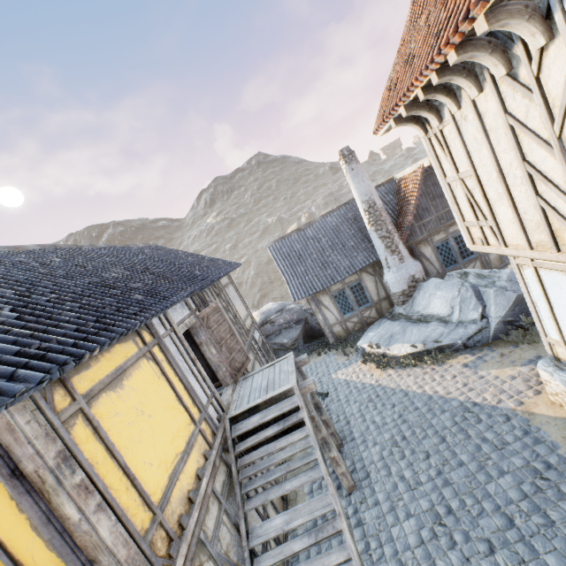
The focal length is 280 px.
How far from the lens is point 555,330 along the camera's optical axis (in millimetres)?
5371

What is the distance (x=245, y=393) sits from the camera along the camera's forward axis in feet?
23.2

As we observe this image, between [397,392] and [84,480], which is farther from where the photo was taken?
[397,392]

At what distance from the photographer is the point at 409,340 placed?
424 inches

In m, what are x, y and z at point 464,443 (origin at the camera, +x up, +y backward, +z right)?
(-3.64, -6.41, 4.12)

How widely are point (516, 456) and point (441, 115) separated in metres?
6.61

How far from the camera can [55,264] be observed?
638 centimetres

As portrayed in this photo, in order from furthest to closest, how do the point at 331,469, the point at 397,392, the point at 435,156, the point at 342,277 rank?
1. the point at 342,277
2. the point at 397,392
3. the point at 331,469
4. the point at 435,156

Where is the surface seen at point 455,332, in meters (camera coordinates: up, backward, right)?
(-1.70, -9.62, 5.88)

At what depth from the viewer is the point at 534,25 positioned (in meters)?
2.57

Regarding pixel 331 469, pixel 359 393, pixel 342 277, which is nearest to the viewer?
pixel 331 469

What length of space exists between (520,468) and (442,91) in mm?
6836

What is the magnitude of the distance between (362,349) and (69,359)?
11438 millimetres

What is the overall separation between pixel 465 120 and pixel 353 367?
953cm

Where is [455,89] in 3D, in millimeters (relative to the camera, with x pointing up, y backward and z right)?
(2747, -4023, 2458)

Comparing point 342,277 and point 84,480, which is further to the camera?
point 342,277

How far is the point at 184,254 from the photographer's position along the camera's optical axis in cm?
1372

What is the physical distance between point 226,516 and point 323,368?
27.8 ft

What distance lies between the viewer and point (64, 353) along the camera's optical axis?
297 centimetres

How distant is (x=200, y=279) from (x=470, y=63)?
7277mm

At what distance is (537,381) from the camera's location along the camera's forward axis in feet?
22.8

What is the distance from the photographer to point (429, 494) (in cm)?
579

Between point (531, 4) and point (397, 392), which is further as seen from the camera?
point (397, 392)
